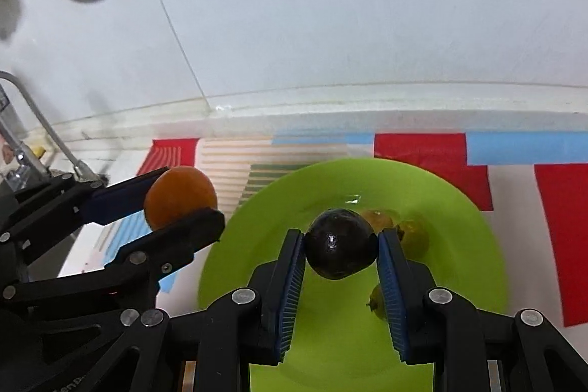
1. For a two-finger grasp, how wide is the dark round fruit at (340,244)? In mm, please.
28 mm
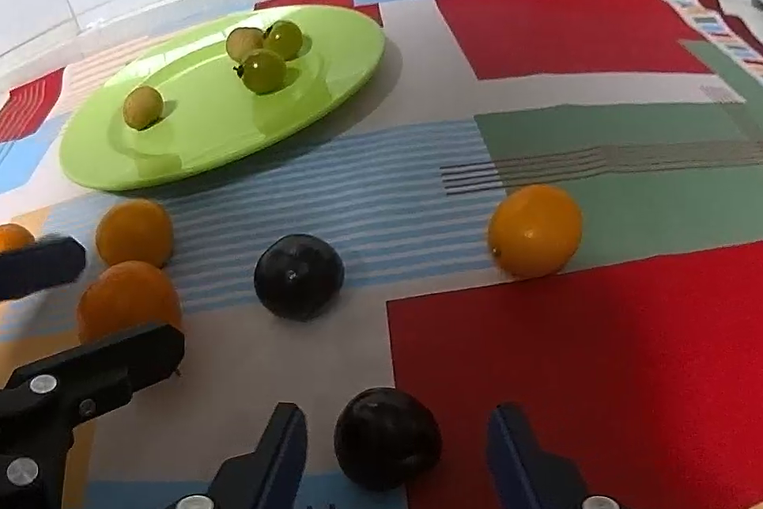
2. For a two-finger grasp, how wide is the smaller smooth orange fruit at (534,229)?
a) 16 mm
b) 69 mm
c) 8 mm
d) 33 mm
d)
